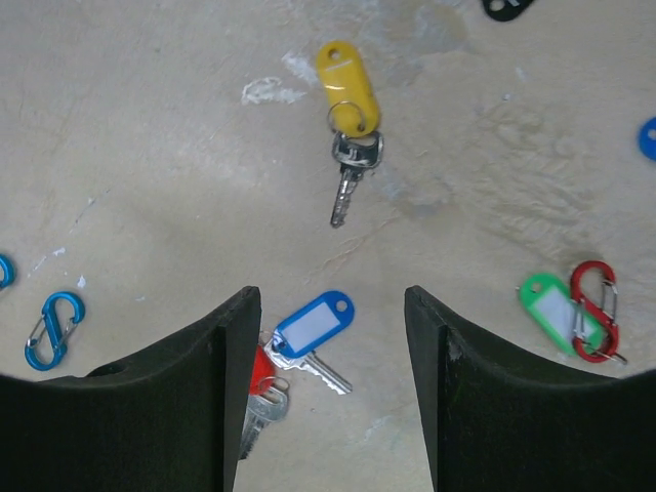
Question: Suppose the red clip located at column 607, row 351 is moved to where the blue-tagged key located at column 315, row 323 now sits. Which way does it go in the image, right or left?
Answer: Left

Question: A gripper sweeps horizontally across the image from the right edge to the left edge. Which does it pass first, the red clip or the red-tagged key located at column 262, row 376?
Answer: The red clip

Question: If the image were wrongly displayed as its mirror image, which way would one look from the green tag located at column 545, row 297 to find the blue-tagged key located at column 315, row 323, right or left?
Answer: Right

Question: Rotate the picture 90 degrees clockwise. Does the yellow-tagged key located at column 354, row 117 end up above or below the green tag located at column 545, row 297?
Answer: Above

